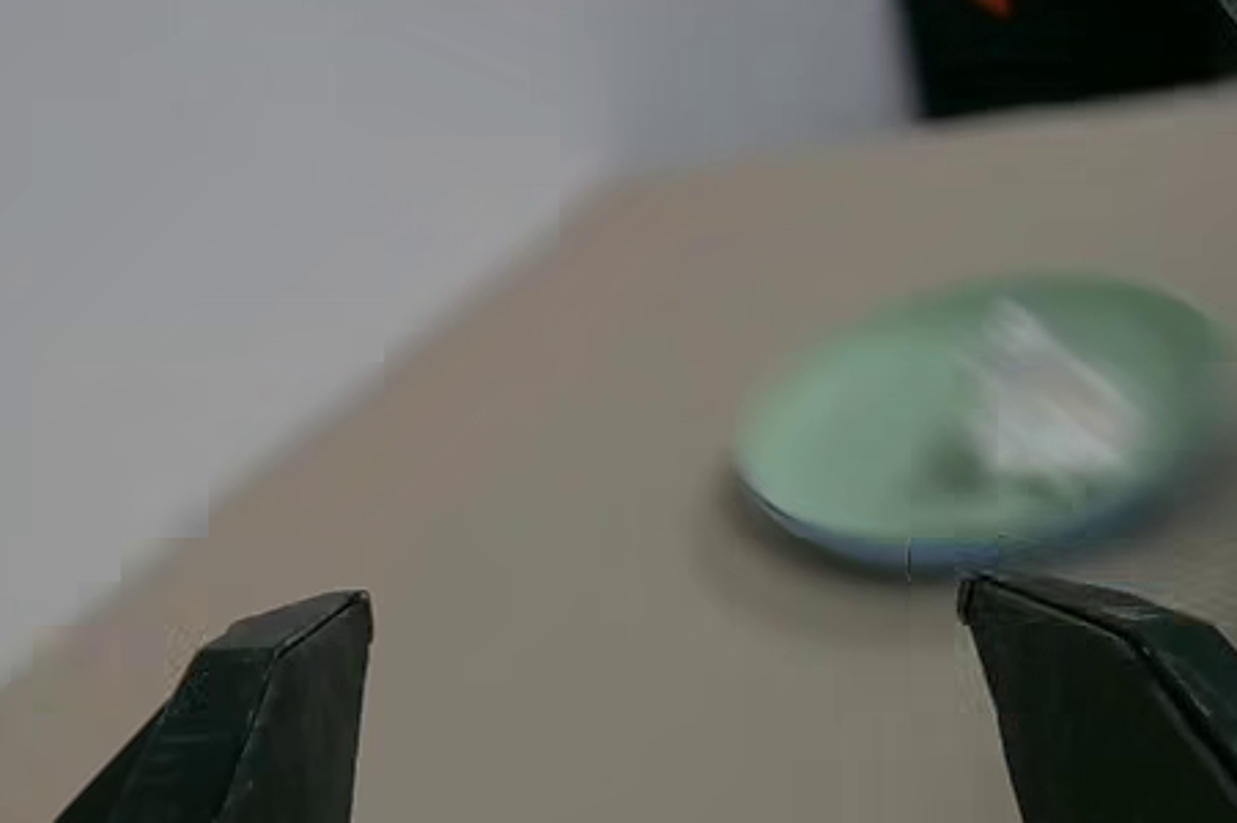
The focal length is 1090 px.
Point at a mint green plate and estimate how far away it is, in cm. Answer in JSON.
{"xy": [843, 445], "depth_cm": 47.2}
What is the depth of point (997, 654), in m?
0.101
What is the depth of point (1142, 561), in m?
0.366
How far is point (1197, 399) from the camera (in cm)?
41.6
